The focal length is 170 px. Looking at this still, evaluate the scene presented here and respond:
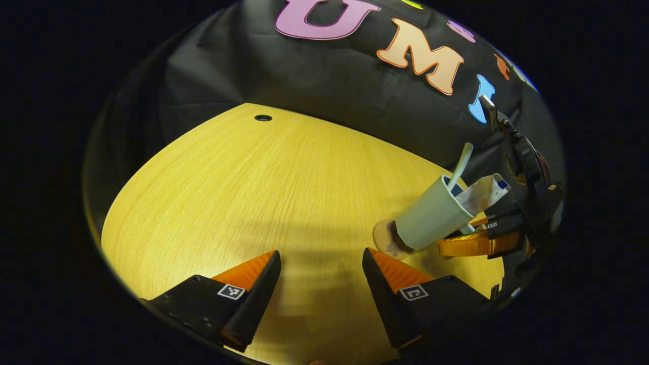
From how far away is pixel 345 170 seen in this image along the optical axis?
346mm

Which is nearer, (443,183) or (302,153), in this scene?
(443,183)

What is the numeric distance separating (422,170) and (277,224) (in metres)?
0.534

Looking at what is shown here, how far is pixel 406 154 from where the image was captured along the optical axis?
0.573 metres

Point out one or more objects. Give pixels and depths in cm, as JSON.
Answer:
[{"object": "bare wooden desktop", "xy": [253, 192], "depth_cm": 22.4}, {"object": "cup", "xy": [433, 218], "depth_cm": 16.5}, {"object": "round coaster", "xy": [385, 239], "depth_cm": 23.5}]

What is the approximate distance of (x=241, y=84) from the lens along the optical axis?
40.8 centimetres

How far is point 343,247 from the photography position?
8.10 inches

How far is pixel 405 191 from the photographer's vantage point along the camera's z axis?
36.8 cm

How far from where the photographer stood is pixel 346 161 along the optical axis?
0.375m

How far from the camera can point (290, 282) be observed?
0.490ft

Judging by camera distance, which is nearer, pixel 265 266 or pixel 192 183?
pixel 265 266

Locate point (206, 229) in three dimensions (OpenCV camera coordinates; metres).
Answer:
(-0.147, 0.061, 0.155)

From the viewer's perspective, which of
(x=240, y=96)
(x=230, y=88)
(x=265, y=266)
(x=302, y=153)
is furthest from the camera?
(x=240, y=96)

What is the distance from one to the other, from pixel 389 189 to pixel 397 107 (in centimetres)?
36.2

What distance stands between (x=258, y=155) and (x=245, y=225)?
0.539 ft

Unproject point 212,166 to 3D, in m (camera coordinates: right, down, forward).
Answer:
(-0.193, -0.039, 0.228)

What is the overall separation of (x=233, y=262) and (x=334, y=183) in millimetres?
224

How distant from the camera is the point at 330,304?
139 millimetres
